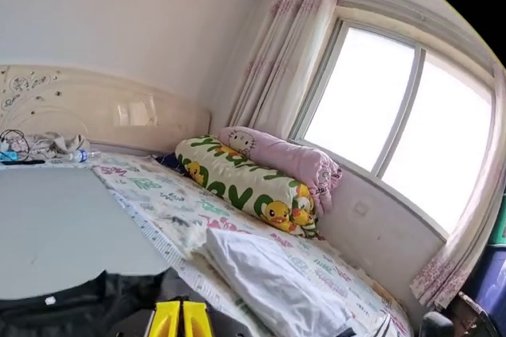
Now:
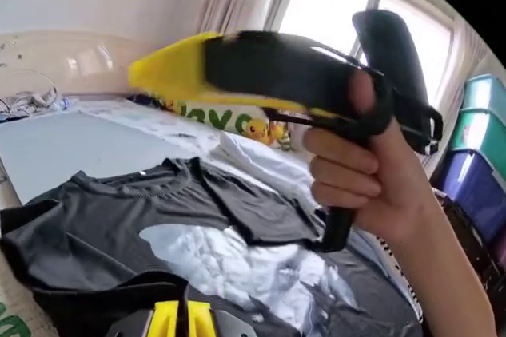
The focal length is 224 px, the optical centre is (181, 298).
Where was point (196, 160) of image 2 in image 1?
[141, 279]
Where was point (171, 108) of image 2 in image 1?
[194, 176]
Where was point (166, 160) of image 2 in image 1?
[103, 275]
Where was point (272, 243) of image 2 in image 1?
out of view
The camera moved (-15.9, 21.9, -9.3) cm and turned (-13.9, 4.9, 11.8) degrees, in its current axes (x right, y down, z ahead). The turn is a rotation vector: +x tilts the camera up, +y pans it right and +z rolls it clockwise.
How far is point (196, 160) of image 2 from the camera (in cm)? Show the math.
Same point in image 1: (141, 279)
Lens distortion: too large to triangulate
Estimated depth ~ 47.5 cm
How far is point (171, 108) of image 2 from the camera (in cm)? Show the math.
Same point in image 1: (194, 176)
Lens distortion: too large to triangulate
Estimated depth ~ 127.0 cm
